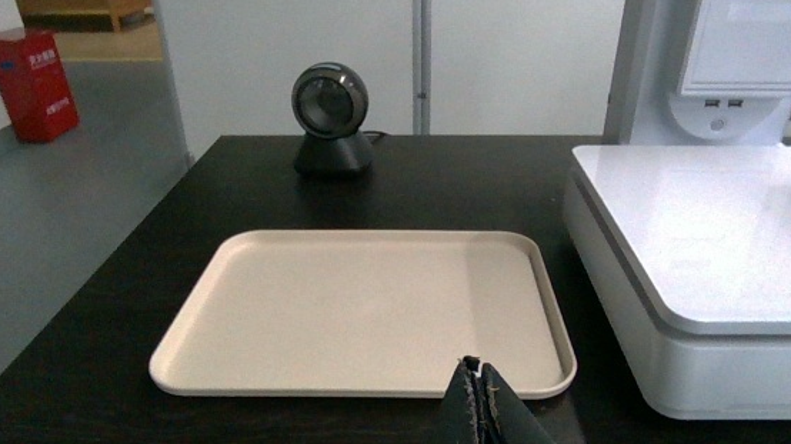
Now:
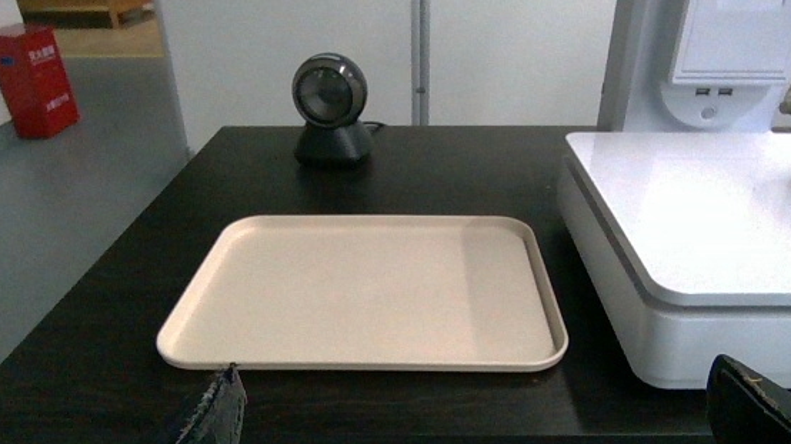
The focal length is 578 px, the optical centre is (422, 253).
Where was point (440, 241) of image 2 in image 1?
[443, 258]
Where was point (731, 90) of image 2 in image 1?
[741, 102]
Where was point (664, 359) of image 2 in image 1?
[678, 388]
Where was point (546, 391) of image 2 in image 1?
[554, 420]
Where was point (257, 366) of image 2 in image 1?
[254, 392]
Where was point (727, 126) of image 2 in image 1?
[737, 138]
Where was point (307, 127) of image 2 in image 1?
[307, 138]
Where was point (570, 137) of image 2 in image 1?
[576, 151]
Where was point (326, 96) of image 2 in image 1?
[326, 106]
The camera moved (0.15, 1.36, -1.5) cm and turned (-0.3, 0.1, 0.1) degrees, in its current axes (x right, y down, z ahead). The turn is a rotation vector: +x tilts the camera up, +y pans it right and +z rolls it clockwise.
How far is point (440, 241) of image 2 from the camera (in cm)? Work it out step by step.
Same point in image 1: (443, 258)
Lens distortion: small
Corrected for the turn = (443, 258) rotated by (0.3, -0.1, -0.1) degrees = (442, 255)
Disparity in y = 255 - 241 = 14 px
Pixels from centre = 255 - 253 = 2 px
Depth = (focal length × move down - pixels from centre × move ahead) / disparity = (578 × 1.36 - 2 × (-1.5)) / 14 = (786.08 - (-3)) / 14 = 789.08 / 14 = 56.4 cm
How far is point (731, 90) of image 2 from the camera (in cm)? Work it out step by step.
Same point in image 1: (741, 102)
Lens distortion: small
Corrected for the turn = (741, 102) rotated by (0.3, -0.1, -0.1) degrees = (740, 98)
Disparity in x = 740 - 731 = 9 px, too small to triangulate
Estimated depth ≈ 61.9 cm
